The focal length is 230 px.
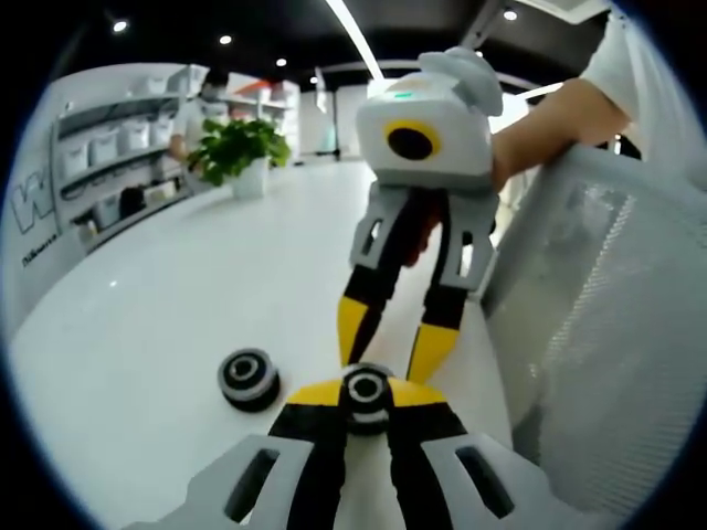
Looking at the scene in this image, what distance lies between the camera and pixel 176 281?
0.26 m

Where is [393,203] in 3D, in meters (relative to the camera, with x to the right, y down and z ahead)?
(0.021, -0.044, 0.149)

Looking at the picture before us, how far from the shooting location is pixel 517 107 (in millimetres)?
3125

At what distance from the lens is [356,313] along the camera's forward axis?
0.466 feet

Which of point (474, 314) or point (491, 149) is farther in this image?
point (474, 314)

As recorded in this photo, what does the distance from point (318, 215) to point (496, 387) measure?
0.43 metres

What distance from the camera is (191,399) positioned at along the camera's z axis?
0.12 meters

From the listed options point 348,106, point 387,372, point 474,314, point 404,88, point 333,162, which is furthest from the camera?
point 348,106

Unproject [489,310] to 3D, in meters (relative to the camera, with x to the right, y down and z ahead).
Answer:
(0.135, 0.041, 0.218)

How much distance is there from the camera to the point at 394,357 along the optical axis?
162 millimetres

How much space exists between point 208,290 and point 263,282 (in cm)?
7.3

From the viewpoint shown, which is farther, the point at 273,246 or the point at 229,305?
the point at 273,246

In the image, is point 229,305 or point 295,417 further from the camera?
point 229,305

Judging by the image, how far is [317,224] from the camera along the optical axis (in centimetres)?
41.3

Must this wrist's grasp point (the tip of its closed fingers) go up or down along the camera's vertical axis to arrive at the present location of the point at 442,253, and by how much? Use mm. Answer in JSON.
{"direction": "up", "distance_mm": 69}

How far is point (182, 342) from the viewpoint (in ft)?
0.54

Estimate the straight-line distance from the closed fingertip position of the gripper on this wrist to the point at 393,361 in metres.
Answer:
0.05

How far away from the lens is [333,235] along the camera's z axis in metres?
0.36

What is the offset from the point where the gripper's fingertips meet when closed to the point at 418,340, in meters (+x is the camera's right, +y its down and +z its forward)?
(0.027, -0.021, 0.005)

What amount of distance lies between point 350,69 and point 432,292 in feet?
17.15

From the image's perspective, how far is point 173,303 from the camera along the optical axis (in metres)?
0.22

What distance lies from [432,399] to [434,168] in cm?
11.3

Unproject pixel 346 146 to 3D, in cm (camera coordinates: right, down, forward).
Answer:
(-30.8, -263.0, 445.5)

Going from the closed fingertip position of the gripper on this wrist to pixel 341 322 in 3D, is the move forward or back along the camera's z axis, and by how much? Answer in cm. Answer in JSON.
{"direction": "forward", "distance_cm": 3.0}

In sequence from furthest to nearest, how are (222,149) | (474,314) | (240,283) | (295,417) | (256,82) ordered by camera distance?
(256,82) > (222,149) > (240,283) > (474,314) > (295,417)

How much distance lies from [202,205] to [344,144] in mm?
4464

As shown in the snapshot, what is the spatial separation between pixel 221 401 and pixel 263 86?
409.9 centimetres
